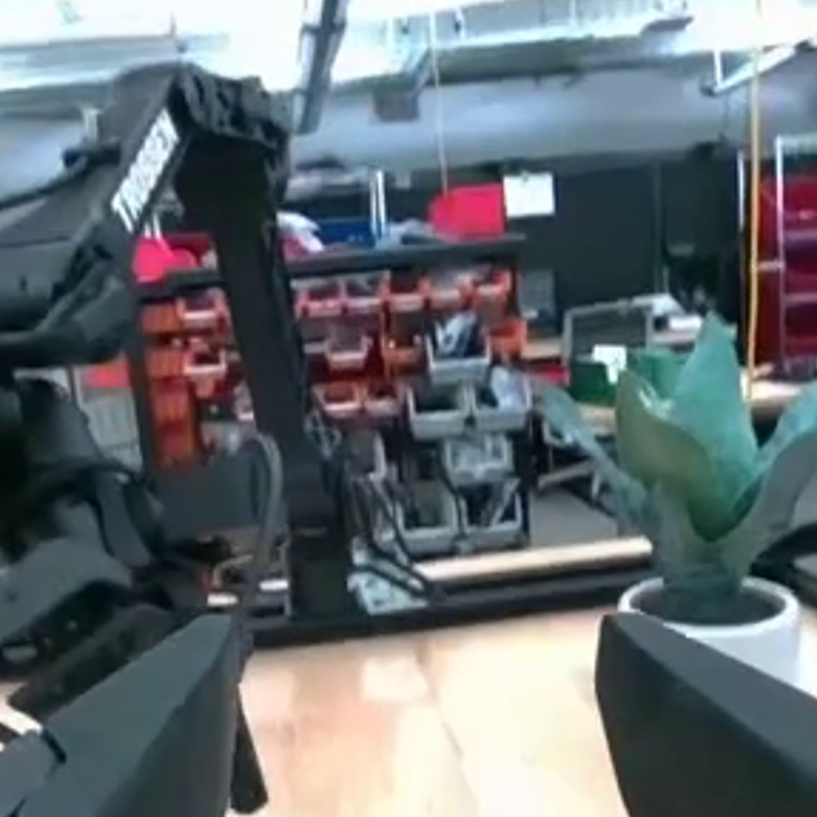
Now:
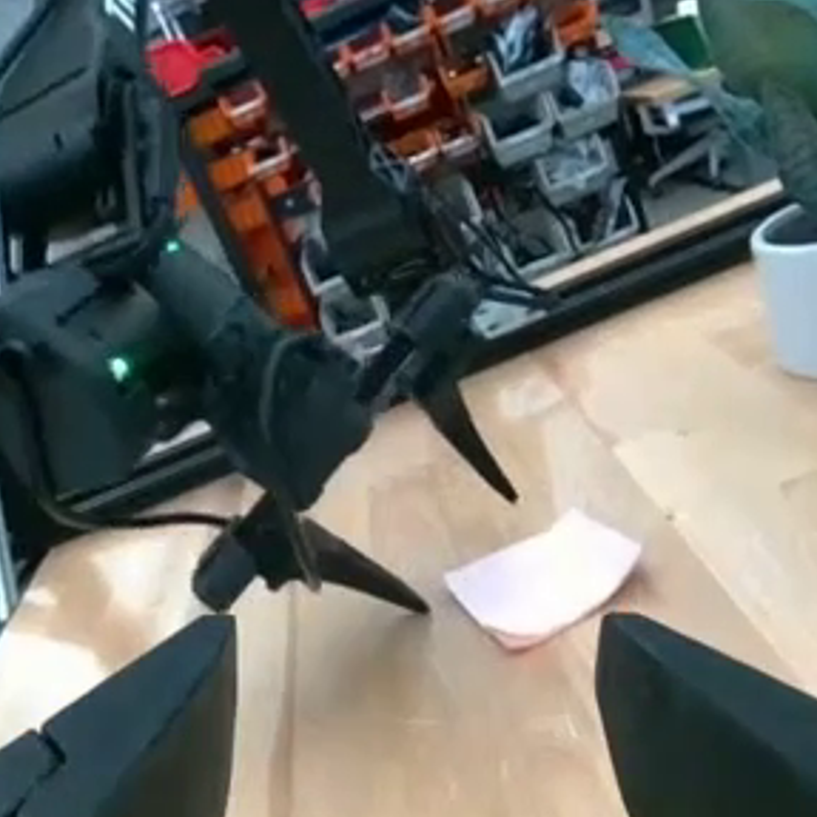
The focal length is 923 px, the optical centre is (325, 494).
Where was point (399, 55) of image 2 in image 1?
[350, 315]
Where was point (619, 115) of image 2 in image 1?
[526, 424]
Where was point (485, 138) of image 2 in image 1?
[405, 407]
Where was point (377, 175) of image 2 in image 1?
[308, 437]
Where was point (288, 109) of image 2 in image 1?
[249, 363]
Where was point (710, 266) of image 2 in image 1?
[580, 601]
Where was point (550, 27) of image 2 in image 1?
[485, 333]
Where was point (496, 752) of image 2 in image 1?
out of view
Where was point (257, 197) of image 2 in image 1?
[184, 394]
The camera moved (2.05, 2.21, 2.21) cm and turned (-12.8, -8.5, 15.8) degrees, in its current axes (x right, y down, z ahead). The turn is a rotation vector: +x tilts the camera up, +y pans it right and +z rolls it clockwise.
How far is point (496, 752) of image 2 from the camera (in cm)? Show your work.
In image 1: out of view, so can't triangulate
Estimated depth: about 33.8 cm
